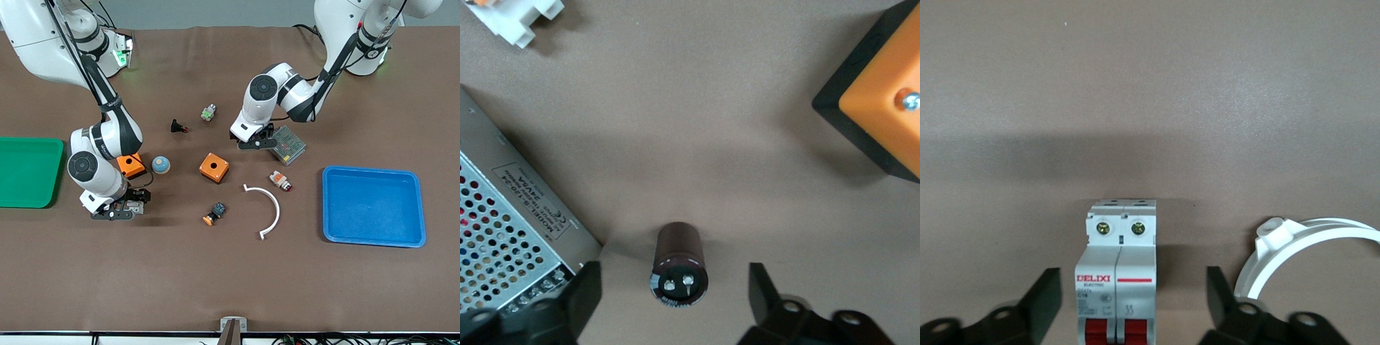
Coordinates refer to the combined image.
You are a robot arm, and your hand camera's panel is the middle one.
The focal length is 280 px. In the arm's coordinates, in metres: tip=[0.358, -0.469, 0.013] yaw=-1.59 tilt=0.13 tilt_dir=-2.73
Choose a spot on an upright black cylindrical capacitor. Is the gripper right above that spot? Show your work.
Upright black cylindrical capacitor: at (679, 267)
Where the gripper would land: (674, 280)
Error right in the image ≈ 0.004 m
Error up in the image ≈ 0.021 m
Image right, in the arm's axes = (cos(yaw), sin(yaw)) = (cos(-1.59), sin(-1.59)) = (-0.019, -1.000)
Image up, in the arm's axes = (-sin(yaw), cos(yaw)) = (1.000, -0.019)
Move = error right * image right + error up * image up = 0.004 * (-0.019, -1.000) + 0.021 * (1.000, -0.019) = (0.021, -0.004) m
Goal = tip + move = (0.358, -0.469) + (0.021, -0.004) = (0.379, -0.473) m
Distance to move = sqrt(0.021^2 + (-0.004)^2) = 0.021 m
Lined up (within 0.02 m)? 0.021 >= 0.02, so no
